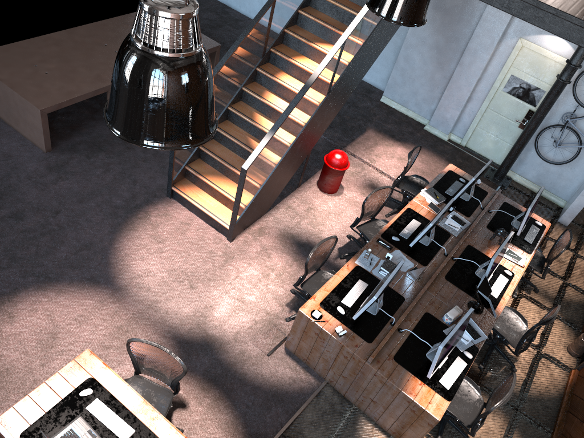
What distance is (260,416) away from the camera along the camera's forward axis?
17.1ft

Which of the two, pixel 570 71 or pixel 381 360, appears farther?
pixel 570 71

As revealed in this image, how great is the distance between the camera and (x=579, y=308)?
24.5 feet

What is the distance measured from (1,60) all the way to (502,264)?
756cm

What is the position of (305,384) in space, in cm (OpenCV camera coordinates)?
(15, 183, 558)

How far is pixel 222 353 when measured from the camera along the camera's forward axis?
5615 millimetres

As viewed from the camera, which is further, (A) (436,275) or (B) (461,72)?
(B) (461,72)

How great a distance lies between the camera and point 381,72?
35.1ft

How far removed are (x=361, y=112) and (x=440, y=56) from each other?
1770mm

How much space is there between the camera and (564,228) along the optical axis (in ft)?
28.9

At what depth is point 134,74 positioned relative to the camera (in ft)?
5.72

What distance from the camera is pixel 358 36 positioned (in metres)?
6.55

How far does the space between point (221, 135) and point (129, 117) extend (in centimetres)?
536

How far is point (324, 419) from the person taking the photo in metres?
5.35

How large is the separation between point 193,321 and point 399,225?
9.57 feet

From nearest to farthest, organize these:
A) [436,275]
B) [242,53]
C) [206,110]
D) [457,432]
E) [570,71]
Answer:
1. [206,110]
2. [457,432]
3. [436,275]
4. [242,53]
5. [570,71]

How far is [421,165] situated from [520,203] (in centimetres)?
188

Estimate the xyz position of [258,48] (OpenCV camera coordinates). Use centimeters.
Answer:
(-46, -233, 692)

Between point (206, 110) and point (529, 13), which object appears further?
point (529, 13)

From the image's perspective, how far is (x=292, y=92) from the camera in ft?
23.0

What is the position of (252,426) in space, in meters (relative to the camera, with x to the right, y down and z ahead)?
(-0.40, 2.10, 5.12)

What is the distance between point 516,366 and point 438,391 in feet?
6.49

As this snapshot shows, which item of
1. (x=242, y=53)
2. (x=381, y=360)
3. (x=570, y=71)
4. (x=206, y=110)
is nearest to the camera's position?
(x=206, y=110)
